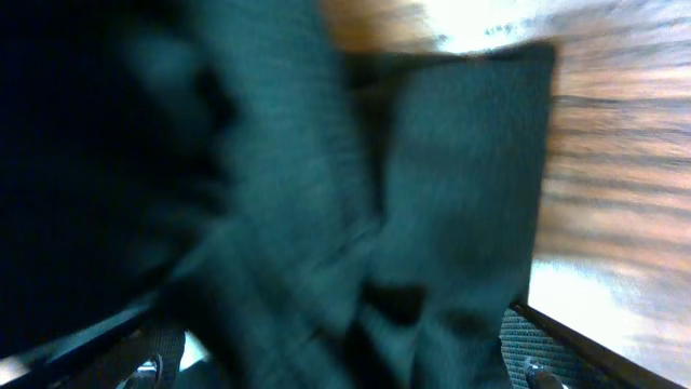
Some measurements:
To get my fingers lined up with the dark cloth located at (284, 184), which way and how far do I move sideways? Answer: For the dark cloth located at (284, 184): 2.0 cm left.
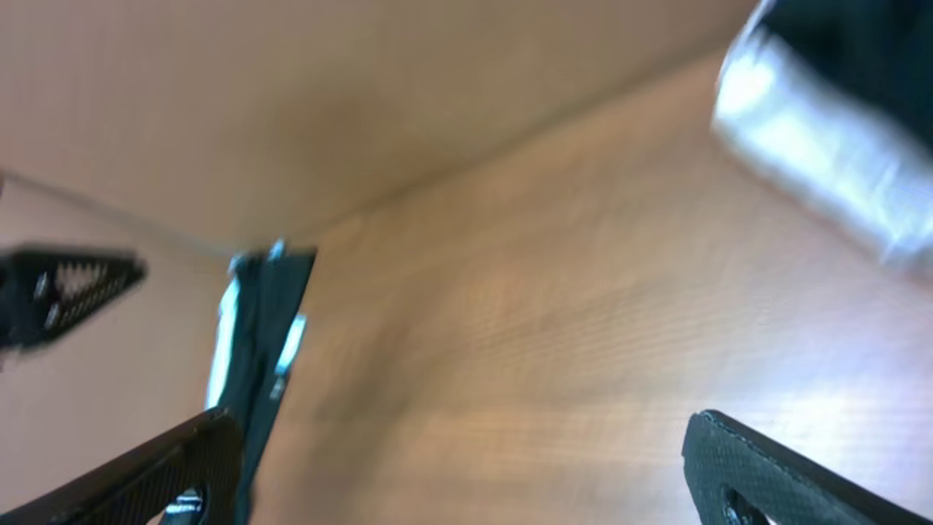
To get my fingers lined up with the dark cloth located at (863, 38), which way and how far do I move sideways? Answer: For the dark cloth located at (863, 38): 24.7 cm right.
